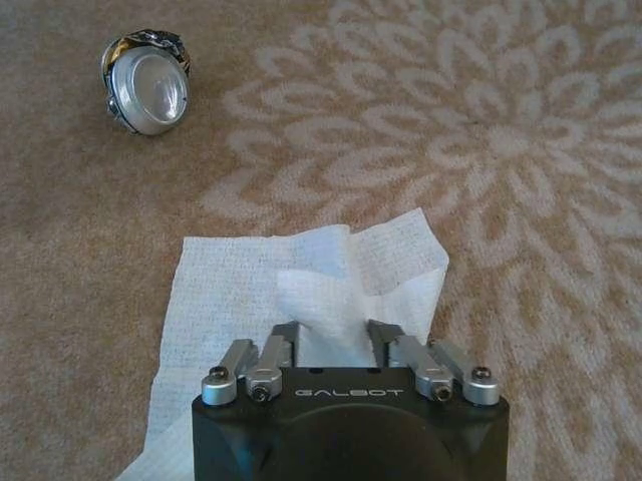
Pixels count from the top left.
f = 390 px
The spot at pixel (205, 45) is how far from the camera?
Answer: Approximately 0.363 meters.
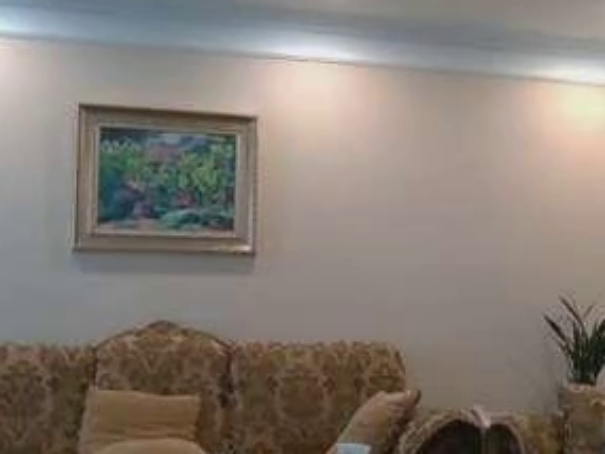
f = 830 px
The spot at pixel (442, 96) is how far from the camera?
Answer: Approximately 4.220 meters.
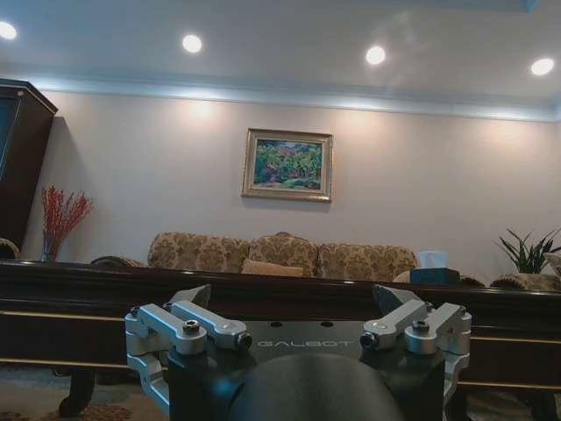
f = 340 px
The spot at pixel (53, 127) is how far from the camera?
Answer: Approximately 3.154 meters.
